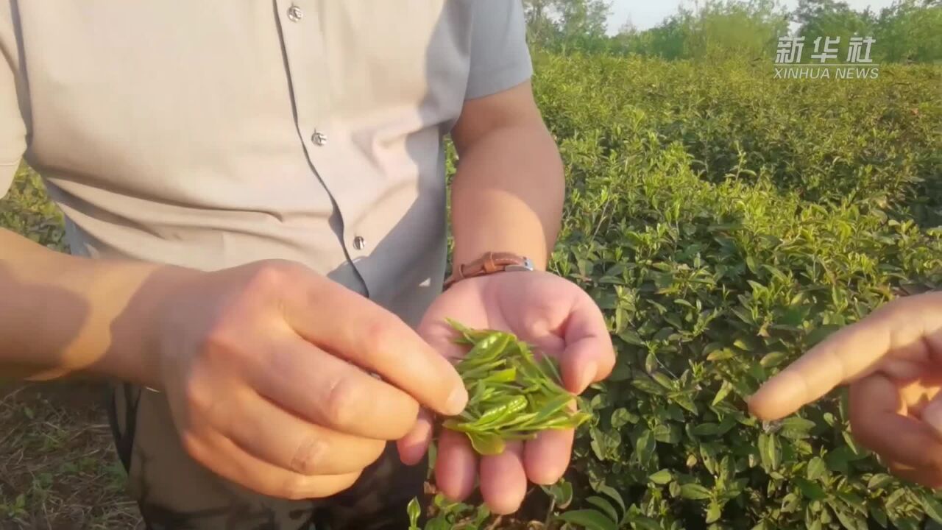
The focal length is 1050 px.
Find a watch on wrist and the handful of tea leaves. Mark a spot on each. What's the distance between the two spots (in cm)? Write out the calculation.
Watch on wrist: at (489, 266), depth ≈ 71.2 cm
Handful of tea leaves: at (508, 391), depth ≈ 69.3 cm
Gap across the image ≈ 8.3 cm
Depth gap = 71.2 - 69.3 = 1.9 cm
Straight-line distance = √(gap across the image² + depth gap²) = √(8.3² + 1.9²) = 8.5 cm
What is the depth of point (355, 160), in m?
0.709
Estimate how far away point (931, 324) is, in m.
0.647
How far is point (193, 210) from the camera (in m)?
0.665
